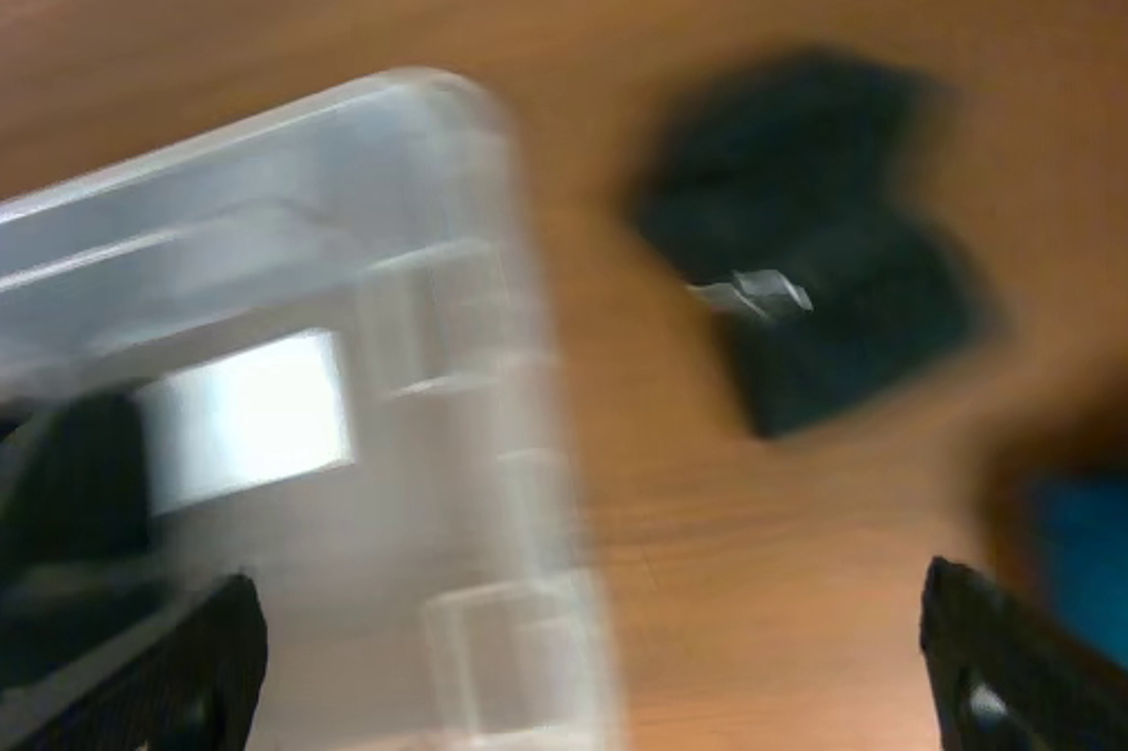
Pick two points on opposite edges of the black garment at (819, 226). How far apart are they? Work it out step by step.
Actual size ≈ 17.0 cm
Endpoints: (739, 74), (900, 379)
Size in pixels = √((900 - 739)² + (379 - 74)²) = 345 px
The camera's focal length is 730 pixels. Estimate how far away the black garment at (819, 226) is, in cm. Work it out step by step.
Depth = focal length × actual size / size in pixels = 730 × 17.0 / 345 = 36.0 cm
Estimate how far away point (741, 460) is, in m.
0.34
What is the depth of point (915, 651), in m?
0.31
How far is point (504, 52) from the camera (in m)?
0.39
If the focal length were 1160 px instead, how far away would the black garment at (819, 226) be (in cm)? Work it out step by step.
Depth = focal length × actual size / size in pixels = 1160 × 17.0 / 345 = 57.2 cm
